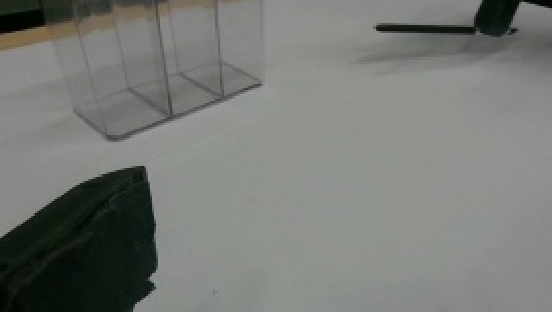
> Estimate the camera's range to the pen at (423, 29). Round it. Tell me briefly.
It's 17 inches away.
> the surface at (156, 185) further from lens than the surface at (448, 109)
no
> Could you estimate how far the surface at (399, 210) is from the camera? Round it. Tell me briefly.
Depth: 9 inches.
